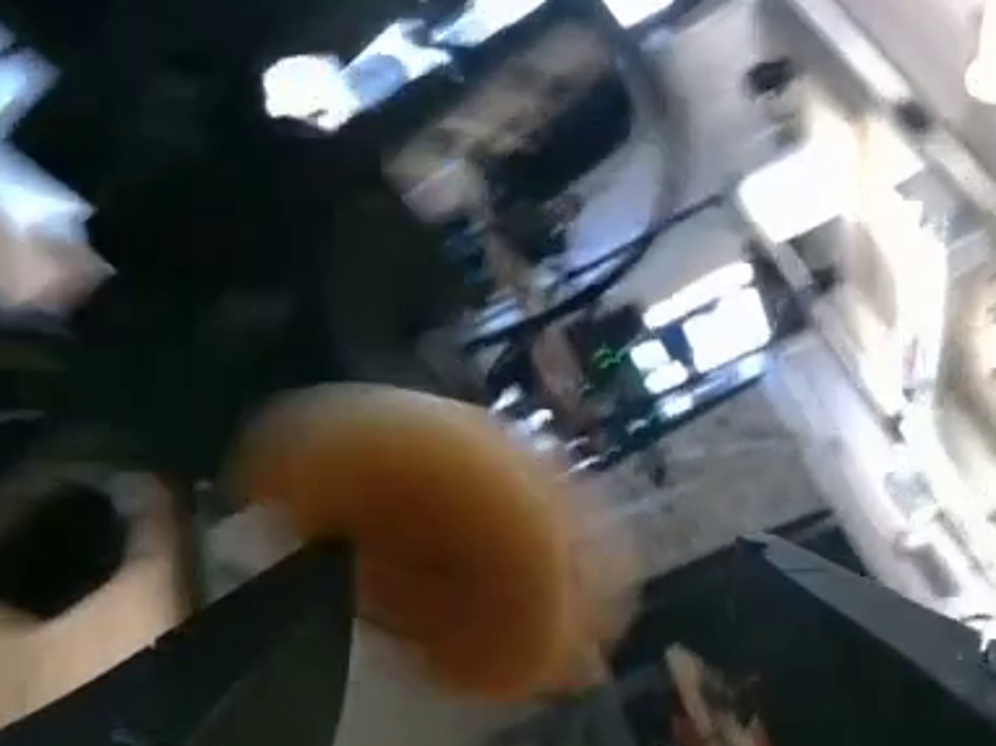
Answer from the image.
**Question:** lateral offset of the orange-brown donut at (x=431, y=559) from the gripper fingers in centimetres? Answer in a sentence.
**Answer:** In the left-right direction, the orange-brown donut at (x=431, y=559) is displaced from the claw by 1.7 cm left.

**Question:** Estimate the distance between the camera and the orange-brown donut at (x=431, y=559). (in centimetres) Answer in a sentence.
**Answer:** The camera depth at the orange-brown donut at (x=431, y=559) is 11.3 cm.

